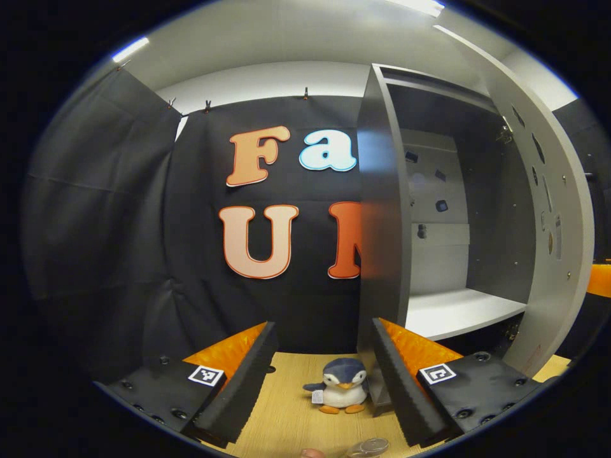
Question: Please give distance of point (193, 244) from the cabinet located at (383, 210). Measure in cm.
Answer: 77.7 centimetres.

Question: Is point (193, 244) or the cabinet located at (383, 210) the nearer one?
Answer: The cabinet located at (383, 210).

Question: What depth would a depth sensor at the camera report for point (440, 295) (cm)?
Answer: 46.1 centimetres.

Question: Measure how much further back point (159, 219) is relative to point (394, 209). Measure in cm.
Answer: 45.5 centimetres.

Question: From the camera, how far is point (180, 306) (cm)?
Answer: 74.7 centimetres.

